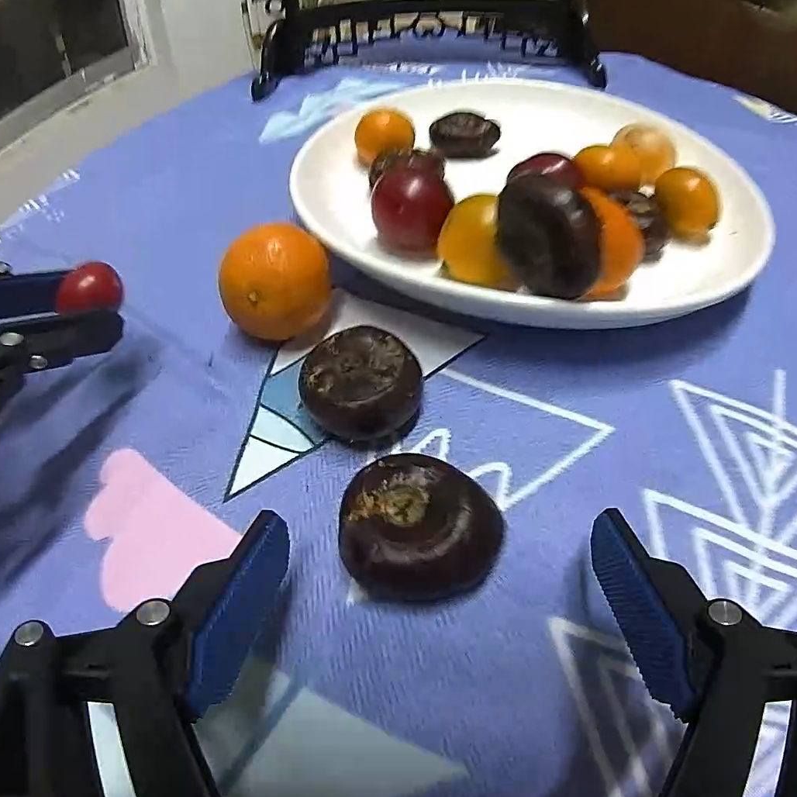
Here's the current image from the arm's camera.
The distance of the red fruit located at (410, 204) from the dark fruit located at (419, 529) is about 5 inches.
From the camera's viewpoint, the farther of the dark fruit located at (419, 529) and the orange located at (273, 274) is the orange.
